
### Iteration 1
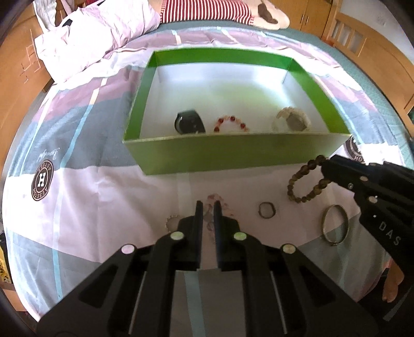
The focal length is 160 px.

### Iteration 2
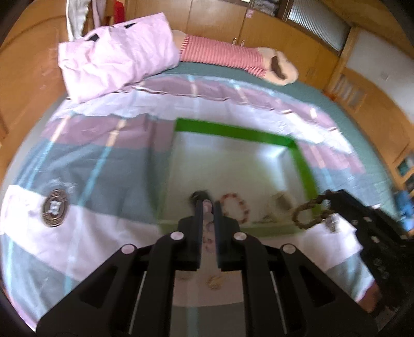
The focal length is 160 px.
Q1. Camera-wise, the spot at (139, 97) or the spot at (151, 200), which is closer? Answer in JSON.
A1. {"answer": "spot at (151, 200)"}

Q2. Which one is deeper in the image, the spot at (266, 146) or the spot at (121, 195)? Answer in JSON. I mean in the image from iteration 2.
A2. {"answer": "spot at (266, 146)"}

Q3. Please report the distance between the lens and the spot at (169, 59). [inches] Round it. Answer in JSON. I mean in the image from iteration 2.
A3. {"answer_in": 23}

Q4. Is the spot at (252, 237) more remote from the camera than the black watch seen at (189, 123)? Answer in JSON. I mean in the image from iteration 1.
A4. {"answer": false}

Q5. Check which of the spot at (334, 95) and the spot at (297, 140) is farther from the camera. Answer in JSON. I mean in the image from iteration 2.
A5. {"answer": "spot at (334, 95)"}

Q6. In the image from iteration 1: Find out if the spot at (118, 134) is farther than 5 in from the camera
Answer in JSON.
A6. {"answer": true}

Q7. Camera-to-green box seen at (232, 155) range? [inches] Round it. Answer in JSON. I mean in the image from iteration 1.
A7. {"answer_in": 7}

